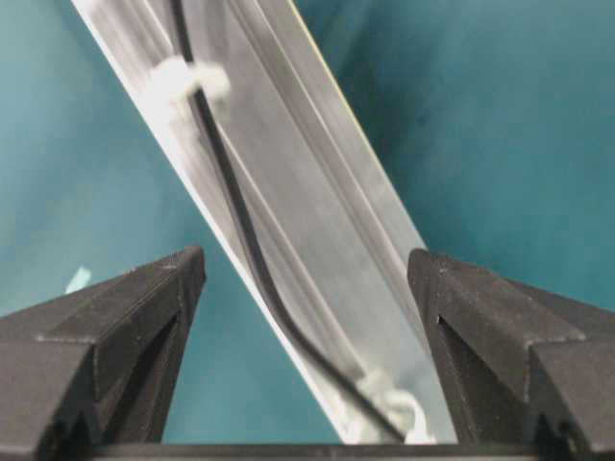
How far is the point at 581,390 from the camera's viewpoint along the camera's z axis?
0.250ft

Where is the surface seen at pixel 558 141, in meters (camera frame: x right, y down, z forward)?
(0.102, -0.040, 0.251)

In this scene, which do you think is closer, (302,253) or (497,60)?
(302,253)

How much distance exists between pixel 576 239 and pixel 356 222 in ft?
0.33

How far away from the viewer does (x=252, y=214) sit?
0.687 ft

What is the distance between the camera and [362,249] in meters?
0.22

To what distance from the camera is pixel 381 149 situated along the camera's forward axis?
239 mm

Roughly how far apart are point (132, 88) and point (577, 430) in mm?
167

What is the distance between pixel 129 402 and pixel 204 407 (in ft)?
0.41

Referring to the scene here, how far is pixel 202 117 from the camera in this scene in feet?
0.60

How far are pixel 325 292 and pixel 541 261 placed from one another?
0.10 metres

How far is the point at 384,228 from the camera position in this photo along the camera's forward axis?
0.22 meters

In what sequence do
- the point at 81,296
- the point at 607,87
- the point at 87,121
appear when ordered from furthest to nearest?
1. the point at 607,87
2. the point at 87,121
3. the point at 81,296

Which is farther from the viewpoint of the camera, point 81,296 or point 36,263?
point 36,263

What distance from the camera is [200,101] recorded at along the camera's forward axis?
17.7 cm

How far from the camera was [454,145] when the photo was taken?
0.24 m

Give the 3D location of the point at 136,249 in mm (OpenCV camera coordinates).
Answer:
(-61, 3, 228)

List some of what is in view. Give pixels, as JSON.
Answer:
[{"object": "USB cable", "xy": [239, 230]}]
